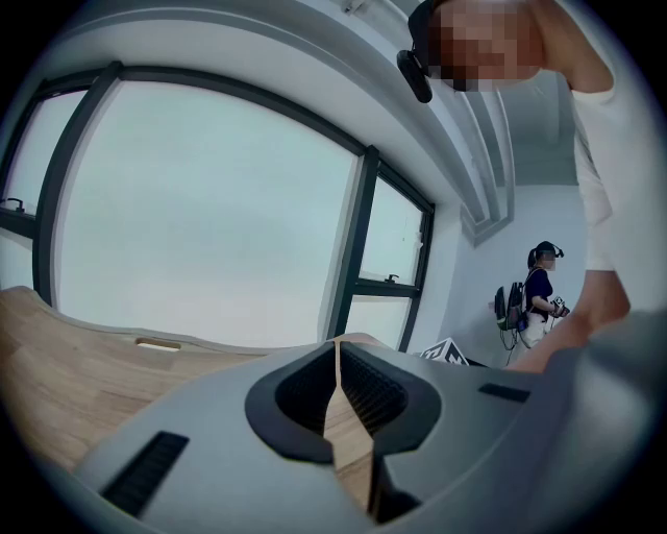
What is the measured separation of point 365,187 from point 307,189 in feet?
1.115

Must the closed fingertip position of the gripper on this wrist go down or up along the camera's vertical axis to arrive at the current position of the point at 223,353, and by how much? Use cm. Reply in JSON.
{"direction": "down", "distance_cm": 16.1}

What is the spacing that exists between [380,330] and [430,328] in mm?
472

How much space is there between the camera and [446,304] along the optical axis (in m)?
1.169

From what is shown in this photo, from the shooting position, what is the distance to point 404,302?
140.4 cm

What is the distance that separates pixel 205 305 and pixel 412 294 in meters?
1.517

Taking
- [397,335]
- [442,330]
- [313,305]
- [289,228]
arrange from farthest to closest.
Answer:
1. [397,335]
2. [442,330]
3. [313,305]
4. [289,228]

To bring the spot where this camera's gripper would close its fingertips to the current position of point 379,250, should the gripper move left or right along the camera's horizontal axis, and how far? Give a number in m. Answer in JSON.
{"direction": "right", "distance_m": 0.312}

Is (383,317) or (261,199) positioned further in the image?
(383,317)

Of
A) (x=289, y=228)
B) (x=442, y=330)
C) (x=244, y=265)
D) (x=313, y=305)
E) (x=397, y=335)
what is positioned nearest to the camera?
(x=244, y=265)

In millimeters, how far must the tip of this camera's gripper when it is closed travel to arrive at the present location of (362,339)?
519

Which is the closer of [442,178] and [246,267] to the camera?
[246,267]

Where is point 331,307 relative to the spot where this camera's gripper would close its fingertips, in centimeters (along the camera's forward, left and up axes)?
(80.5, 2.9, -20.1)

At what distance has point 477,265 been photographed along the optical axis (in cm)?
167.7

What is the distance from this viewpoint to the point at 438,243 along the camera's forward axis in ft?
4.323

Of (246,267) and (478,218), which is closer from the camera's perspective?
(246,267)

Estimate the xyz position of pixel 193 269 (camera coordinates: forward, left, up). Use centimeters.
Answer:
(53.4, 60.2, -2.2)

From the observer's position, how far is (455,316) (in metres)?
1.548

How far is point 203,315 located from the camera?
570 millimetres

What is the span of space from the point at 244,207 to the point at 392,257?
3.438ft

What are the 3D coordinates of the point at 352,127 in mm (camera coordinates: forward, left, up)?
(738, -100, 789)

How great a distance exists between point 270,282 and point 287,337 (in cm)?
33.4

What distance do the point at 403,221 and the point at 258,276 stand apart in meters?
1.150

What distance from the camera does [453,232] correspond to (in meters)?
1.207

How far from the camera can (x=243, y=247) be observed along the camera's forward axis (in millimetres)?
647

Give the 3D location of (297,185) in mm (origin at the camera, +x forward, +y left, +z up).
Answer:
(749, 195, 408)

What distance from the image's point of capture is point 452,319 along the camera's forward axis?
144.5cm
